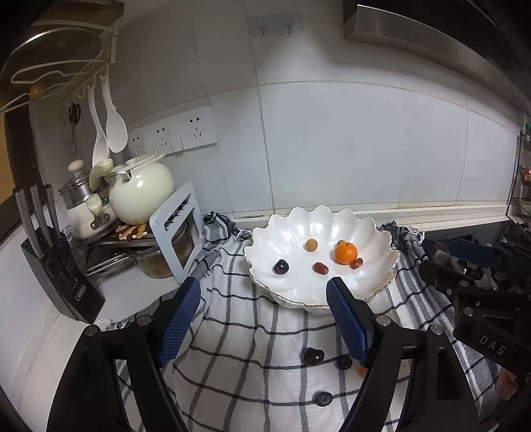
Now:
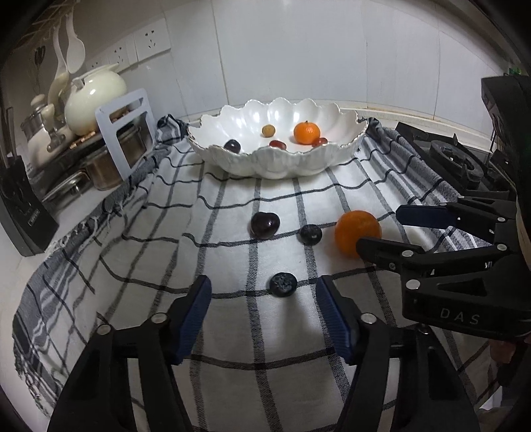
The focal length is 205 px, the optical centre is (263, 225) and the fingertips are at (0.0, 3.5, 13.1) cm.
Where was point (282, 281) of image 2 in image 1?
[323, 398]
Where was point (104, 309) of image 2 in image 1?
[187, 408]
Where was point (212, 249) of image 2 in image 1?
[273, 371]
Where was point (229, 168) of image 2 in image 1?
[283, 304]
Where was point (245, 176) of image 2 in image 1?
[295, 308]
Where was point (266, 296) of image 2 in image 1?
[312, 405]
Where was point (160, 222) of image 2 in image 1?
[224, 338]
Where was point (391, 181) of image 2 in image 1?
[409, 305]
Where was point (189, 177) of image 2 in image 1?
[243, 291]
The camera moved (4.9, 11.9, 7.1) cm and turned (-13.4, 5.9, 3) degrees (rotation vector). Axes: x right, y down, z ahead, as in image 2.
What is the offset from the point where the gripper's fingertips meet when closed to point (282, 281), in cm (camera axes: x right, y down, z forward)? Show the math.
Match in image 1: (323, 398)
Lens distortion: too large to triangulate
Depth by eye ≈ 15.8 cm
Right of the camera ≈ 1.5 cm
Down from the camera ≈ 4.5 cm
Offset = (right, down, depth) - fingertips = (1.5, 4.5, 15.8) - (0.0, 3.5, 13.1) = (1.5, 1.0, 2.7) cm
If I closed now, would that point be between the fingertips? no
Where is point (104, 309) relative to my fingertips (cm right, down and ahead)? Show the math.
Match in image 1: (187, 408)
Lens distortion: too large to triangulate
Depth by eye ≈ 14.6 cm
Right of the camera ≈ -15.9 cm
Down from the camera ≈ 8.5 cm
Offset = (right, down, depth) - fingertips = (-15.9, 8.5, 14.6) - (0.0, 3.5, 13.1) = (-15.9, 5.0, 1.5) cm
If I closed now, would that point be between the fingertips? no
